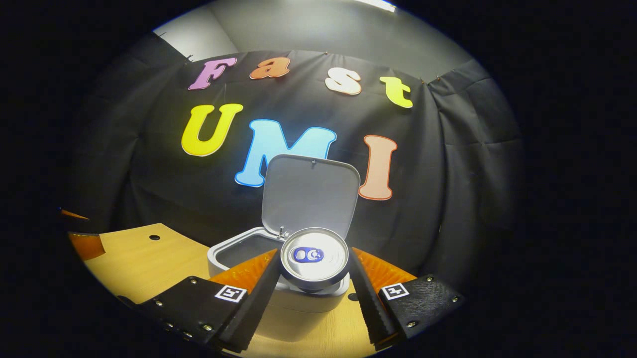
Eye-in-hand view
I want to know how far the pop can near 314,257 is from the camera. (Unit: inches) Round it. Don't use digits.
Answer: Five inches.
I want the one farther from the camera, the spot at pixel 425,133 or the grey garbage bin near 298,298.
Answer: The spot at pixel 425,133.
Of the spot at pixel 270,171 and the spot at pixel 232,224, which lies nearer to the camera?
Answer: The spot at pixel 270,171.
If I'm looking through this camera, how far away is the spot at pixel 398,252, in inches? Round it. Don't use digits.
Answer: Twenty-two inches.
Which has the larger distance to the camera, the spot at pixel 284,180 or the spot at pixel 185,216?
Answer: The spot at pixel 185,216.
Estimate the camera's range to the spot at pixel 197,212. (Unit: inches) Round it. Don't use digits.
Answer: Twenty-one inches.
